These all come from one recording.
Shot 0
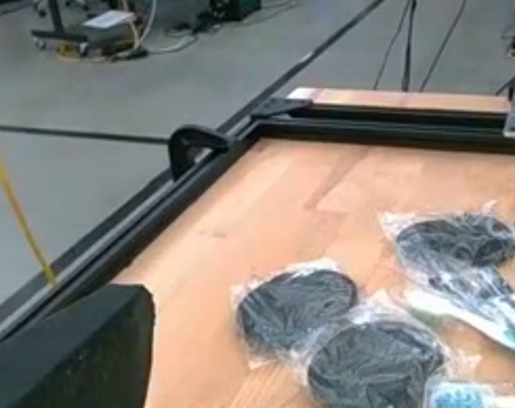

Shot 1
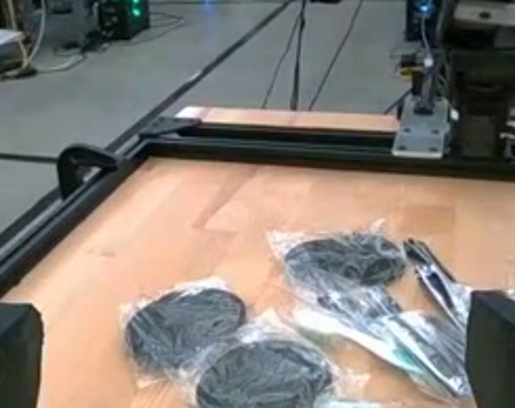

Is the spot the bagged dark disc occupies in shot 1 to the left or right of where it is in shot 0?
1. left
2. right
1.
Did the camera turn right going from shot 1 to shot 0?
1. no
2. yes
1.
